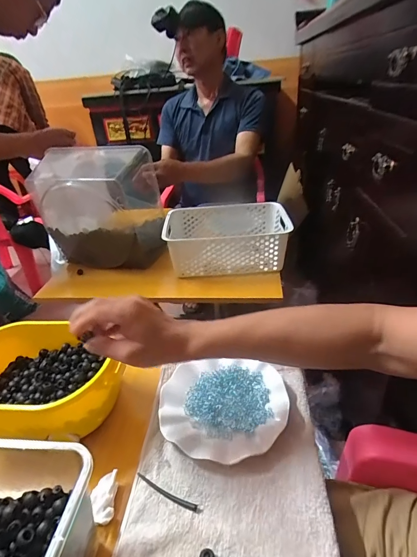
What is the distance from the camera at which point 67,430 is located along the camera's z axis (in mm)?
435

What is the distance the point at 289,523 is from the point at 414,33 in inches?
30.21

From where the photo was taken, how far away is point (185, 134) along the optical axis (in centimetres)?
141.4

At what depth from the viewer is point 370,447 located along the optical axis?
1.428 ft

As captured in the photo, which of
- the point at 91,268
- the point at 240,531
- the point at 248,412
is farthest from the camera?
the point at 91,268

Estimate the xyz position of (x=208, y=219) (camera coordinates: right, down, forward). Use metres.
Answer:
(0.001, -0.168, 0.952)

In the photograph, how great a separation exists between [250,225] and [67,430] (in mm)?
715

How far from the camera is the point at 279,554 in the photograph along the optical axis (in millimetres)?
343

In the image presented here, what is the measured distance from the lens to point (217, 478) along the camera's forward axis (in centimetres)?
40.7

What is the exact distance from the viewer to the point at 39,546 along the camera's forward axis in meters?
0.309

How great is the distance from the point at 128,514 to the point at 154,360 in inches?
7.18

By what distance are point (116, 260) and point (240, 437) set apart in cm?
57.7

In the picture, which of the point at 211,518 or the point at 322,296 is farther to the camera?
the point at 322,296

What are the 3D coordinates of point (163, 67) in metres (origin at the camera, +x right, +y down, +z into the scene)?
(-0.200, -0.939, 1.474)

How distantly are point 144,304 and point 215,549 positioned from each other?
0.885 ft

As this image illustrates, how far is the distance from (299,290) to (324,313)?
64.1cm

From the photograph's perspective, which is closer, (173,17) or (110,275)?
(110,275)

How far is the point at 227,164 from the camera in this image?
1.104 m

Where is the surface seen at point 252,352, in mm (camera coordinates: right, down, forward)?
(54, 93, 413)

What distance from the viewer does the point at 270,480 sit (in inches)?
15.90

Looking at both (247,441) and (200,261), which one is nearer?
(247,441)

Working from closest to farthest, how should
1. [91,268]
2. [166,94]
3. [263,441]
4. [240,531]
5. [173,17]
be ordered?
1. [240,531]
2. [263,441]
3. [91,268]
4. [173,17]
5. [166,94]

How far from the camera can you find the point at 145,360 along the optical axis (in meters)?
0.377
